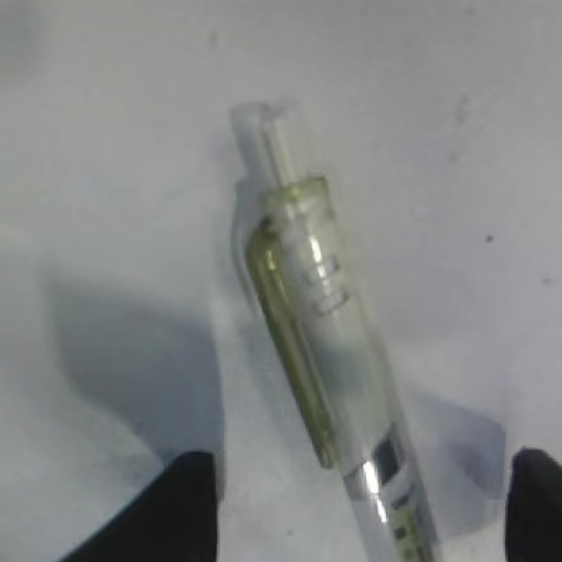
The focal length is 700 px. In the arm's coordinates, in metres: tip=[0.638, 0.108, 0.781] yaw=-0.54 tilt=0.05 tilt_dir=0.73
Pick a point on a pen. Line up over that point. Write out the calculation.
Pen: pixel (341, 412)
Going straight down, the gripper lands at: (361, 501)
Offset right in the picture ≈ -0.003 m
Offset up in the picture ≈ 0.019 m
Picture right, in the arm's axes = (cos(yaw), sin(yaw)) = (cos(-0.54), sin(-0.54)) = (0.858, -0.514)
Picture up, in the arm's axes = (-sin(yaw), cos(yaw)) = (0.514, 0.858)
Move = offset right × picture right + offset up × picture up = -0.003 × (0.858, -0.514) + 0.019 × (0.514, 0.858) = (0.007, 0.018) m
Goal = tip + move = (0.638, 0.108) + (0.007, 0.018) = (0.645, 0.126) m
Distance to move = √(0.007² + 0.018²) = 0.019 m
Already lined up (within 0.02 m)? 0.019 < 0.02, so yes
